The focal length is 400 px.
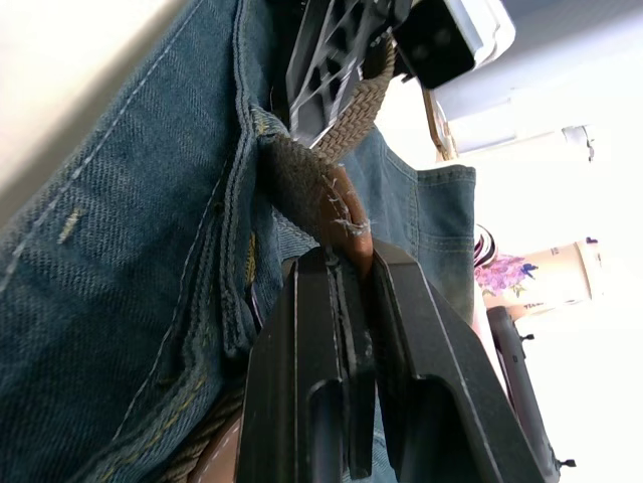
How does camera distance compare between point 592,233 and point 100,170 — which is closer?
point 100,170

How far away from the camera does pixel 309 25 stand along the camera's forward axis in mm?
136

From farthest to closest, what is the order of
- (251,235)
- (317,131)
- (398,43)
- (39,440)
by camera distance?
(398,43) > (317,131) > (251,235) > (39,440)

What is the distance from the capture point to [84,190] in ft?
0.27

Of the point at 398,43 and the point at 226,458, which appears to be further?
the point at 398,43

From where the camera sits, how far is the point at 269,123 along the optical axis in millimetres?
125

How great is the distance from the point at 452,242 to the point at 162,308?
0.27 meters

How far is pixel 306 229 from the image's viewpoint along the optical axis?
0.10 metres

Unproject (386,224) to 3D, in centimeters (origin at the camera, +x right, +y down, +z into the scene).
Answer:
(4.3, -0.8, 27.1)

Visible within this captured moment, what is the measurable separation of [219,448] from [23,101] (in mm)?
87

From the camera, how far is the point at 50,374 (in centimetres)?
6.9

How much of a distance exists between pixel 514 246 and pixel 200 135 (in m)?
0.64

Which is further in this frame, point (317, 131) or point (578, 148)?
point (578, 148)

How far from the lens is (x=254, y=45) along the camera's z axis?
14.3 cm

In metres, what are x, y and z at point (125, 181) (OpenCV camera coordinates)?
(-0.045, -0.012, 0.089)

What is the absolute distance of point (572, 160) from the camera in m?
0.56

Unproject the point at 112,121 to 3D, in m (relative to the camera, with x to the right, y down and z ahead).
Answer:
(-0.049, -0.026, 0.091)

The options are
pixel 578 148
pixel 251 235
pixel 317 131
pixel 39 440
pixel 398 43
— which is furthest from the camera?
pixel 578 148

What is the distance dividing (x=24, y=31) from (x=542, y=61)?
90.6cm

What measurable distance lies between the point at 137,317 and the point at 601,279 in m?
0.66

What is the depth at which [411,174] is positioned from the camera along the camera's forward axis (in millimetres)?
335

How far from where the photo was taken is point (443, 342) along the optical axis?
60 mm

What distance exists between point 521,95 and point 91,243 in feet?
2.86
